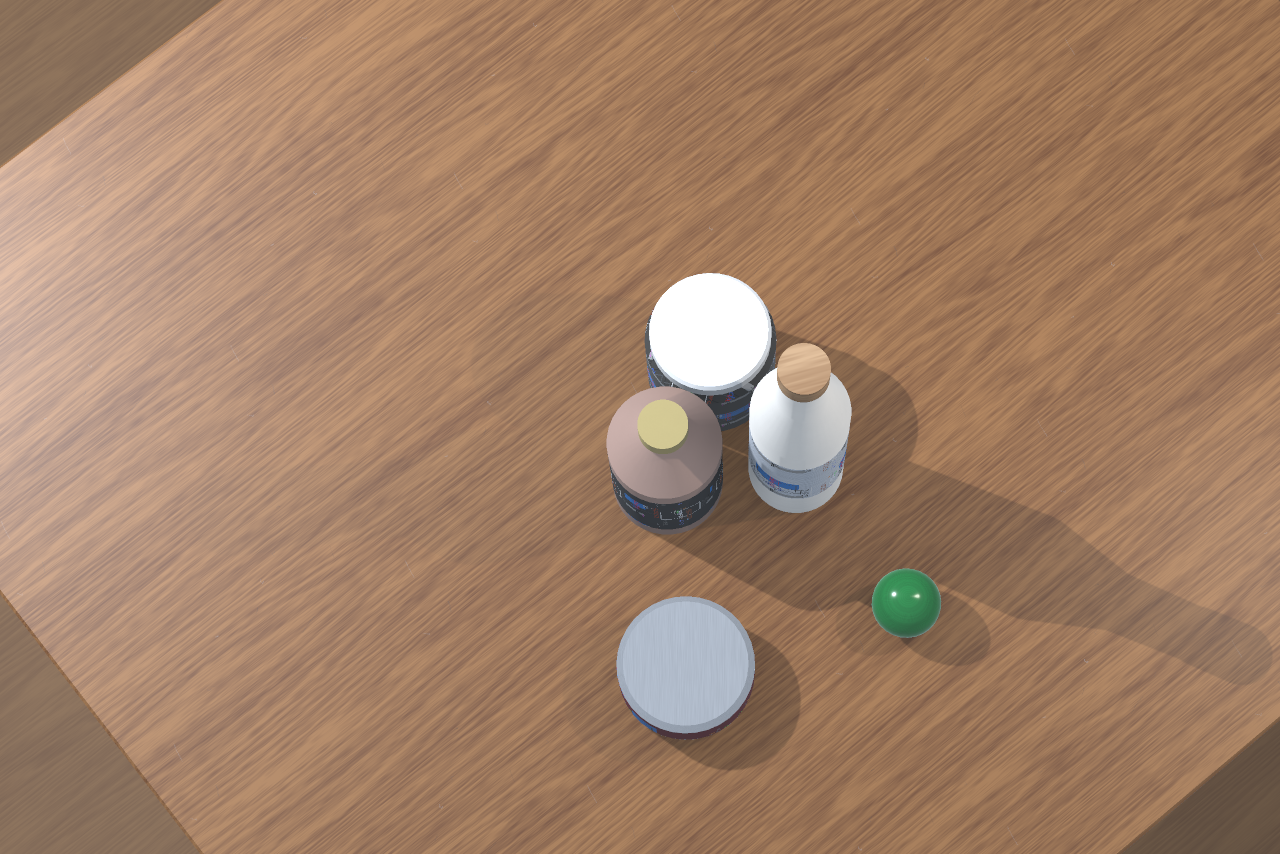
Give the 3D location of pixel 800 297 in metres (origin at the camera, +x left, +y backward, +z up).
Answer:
(-0.103, -1.915, 0.083)

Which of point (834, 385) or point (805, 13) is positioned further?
point (805, 13)

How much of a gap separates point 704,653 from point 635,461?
0.444ft

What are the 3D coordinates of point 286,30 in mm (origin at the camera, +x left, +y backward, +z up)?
(234, -1972, 262)

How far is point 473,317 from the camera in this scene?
6.294 feet

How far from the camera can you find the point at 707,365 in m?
1.806

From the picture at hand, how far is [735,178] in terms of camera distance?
1937mm

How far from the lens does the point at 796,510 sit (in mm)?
1873

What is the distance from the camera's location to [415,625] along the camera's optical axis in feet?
6.132

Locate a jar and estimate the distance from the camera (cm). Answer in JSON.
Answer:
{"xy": [711, 343], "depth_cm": 180.9}

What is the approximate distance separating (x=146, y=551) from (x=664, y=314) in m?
0.366

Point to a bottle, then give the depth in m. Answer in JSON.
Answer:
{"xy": [666, 459], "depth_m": 1.764}

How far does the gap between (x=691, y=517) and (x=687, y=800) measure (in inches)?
6.87

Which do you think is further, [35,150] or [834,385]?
[35,150]

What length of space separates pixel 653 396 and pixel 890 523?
191 mm

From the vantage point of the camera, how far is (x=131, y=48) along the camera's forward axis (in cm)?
265.2

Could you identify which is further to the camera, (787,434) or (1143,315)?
(1143,315)

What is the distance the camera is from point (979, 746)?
6.034 ft

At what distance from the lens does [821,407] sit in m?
1.702
